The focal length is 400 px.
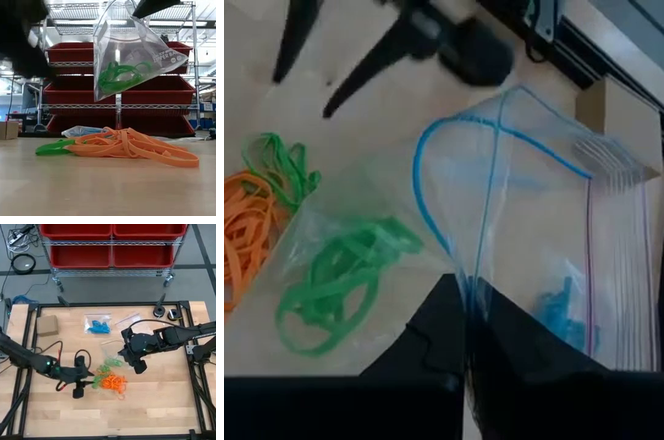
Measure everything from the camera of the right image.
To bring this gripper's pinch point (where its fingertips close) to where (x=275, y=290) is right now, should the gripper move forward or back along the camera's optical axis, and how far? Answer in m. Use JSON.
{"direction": "forward", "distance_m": 0.181}

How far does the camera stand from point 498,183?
1.471 ft

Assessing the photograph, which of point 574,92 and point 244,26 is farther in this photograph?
point 574,92

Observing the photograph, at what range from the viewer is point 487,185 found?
439mm

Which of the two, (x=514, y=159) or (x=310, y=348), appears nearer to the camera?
(x=310, y=348)

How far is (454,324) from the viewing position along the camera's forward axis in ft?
0.24

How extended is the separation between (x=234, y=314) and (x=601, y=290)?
1.303ft

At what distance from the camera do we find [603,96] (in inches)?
20.37

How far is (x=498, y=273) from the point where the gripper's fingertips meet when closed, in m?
0.31

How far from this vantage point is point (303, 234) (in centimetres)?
31.5

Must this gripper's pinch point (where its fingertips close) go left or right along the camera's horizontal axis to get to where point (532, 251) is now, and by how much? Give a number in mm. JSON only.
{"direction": "right", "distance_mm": 93}

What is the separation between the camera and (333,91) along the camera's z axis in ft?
1.22

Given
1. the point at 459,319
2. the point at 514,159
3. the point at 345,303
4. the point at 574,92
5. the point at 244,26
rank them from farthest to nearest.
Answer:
the point at 574,92
the point at 514,159
the point at 244,26
the point at 345,303
the point at 459,319

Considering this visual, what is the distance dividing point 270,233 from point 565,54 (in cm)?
45.5

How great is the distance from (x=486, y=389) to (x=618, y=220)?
0.51 meters

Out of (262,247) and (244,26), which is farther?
(244,26)

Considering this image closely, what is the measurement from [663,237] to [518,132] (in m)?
0.27

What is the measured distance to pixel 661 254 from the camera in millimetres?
564

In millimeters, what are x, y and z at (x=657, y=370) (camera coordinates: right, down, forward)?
(256, 180, 487)

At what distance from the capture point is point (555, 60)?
1.814 feet

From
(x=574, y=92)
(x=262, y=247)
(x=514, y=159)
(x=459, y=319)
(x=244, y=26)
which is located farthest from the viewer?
(x=574, y=92)

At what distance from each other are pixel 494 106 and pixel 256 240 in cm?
31.8

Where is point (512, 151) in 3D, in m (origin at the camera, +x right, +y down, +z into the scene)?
(0.081, -0.082, 0.474)

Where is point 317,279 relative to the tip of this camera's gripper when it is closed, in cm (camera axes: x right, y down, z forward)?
(-10.4, 2.8, 19.5)

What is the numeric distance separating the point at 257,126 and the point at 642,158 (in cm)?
44.9

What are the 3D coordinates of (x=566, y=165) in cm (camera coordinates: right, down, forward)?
(15.7, -7.0, 51.7)

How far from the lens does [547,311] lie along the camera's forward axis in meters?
0.42
